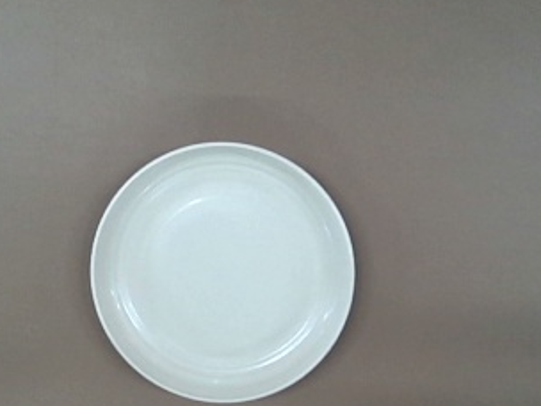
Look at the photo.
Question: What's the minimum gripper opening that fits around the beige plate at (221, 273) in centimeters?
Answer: 19.9 cm

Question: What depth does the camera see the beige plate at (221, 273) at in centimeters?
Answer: 53.7 cm

